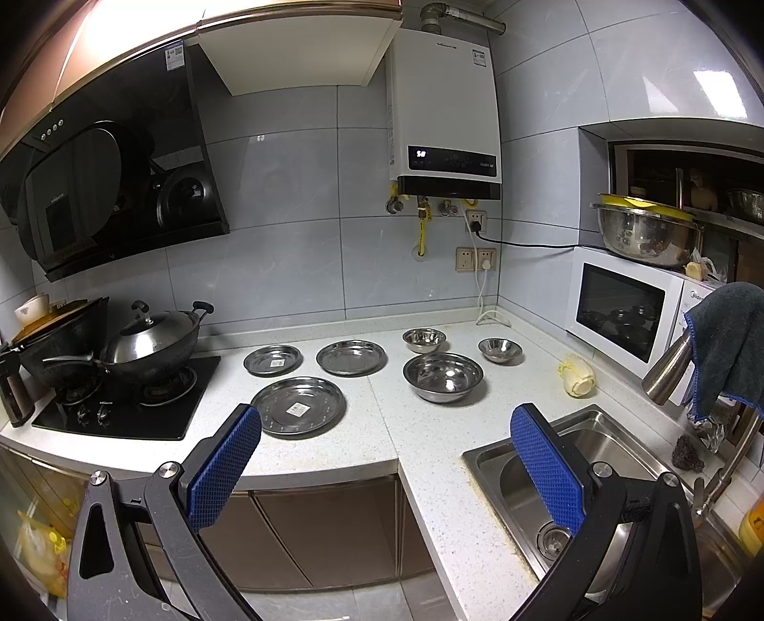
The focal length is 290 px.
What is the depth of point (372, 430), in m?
0.538
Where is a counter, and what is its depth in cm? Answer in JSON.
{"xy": [382, 430], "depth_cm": 53.8}
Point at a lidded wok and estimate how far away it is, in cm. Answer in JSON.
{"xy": [150, 342], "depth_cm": 51.7}
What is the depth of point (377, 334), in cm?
95.2
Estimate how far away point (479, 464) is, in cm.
44.3
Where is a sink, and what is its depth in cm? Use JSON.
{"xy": [596, 455], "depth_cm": 43.9}
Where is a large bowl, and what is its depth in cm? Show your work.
Position in the image: (442, 377)
Opposite edges: (404, 378), (483, 378)
Span in pixels = 483 − 404 = 79 px
Physical span ≈ 17.9 cm
Distance = focal length × physical span / span in pixels = 290 × 17.9 / 79 = 65.7 cm
